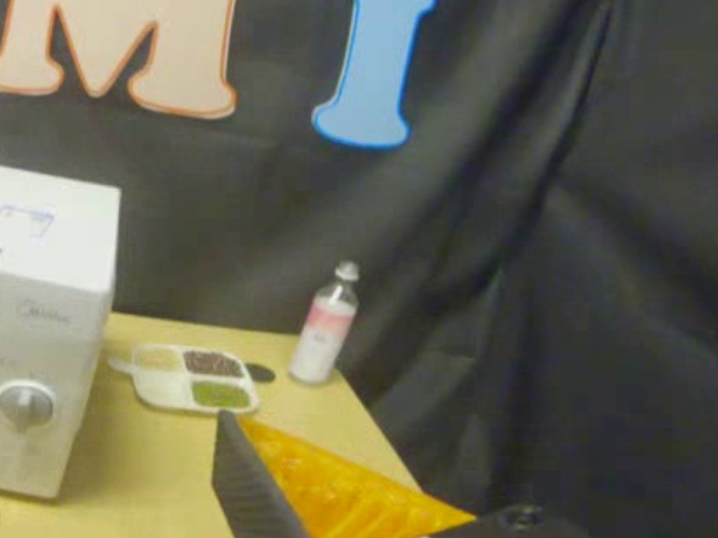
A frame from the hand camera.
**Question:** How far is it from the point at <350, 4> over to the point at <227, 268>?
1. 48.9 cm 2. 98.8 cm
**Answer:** 1

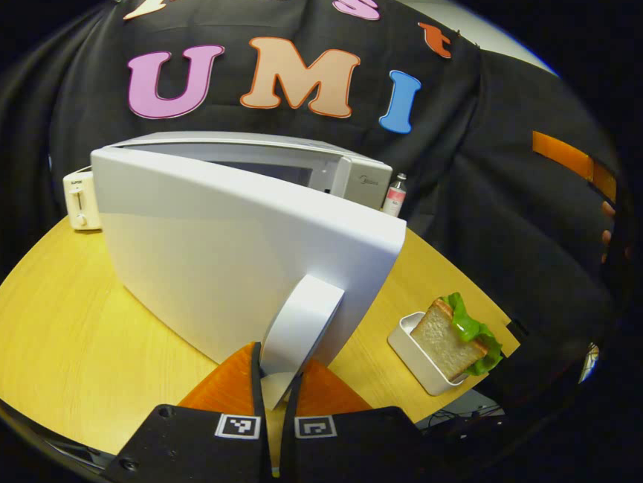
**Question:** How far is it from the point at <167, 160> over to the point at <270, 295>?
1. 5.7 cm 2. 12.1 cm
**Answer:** 2

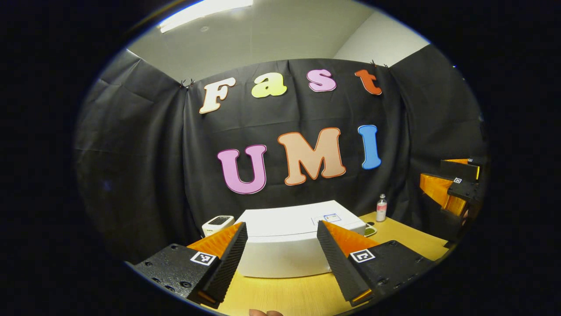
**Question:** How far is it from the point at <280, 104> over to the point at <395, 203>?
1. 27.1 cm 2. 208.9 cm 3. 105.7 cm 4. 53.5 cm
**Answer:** 3

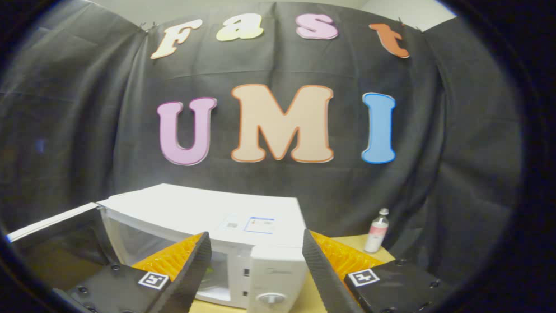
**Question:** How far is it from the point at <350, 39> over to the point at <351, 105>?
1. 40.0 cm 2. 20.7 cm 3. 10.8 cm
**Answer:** 1

